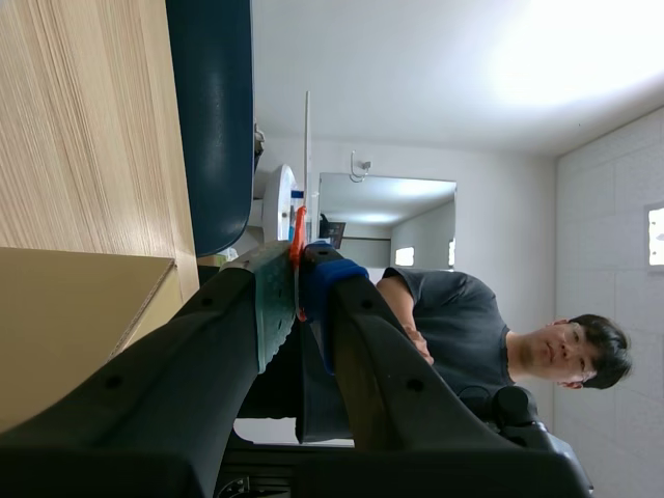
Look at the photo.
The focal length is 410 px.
1. Kindly provide the distance between point [343, 218] and point [561, 275]. Report lengths in m.
1.57
2. Quick one: depth of point [547, 157]? Report lengths in m.
2.74
3. Estimate how far from the lens point [388, 57] is. Report lengths in m.
1.75
4. Along the viewing direction, how far away is point [591, 406]? Report lengths in m.
2.33
5. Please report the distance between the lens and point [70, 72]. Report lengths in m.
0.27
6. What distance separates point [343, 218] from the camera? Report lengths in m.
3.17
7. In this picture, how far from the camera is point [272, 160]? Report lengths in m.
2.70
8. what depth is point [561, 275] at
Report lengths in m.
2.64
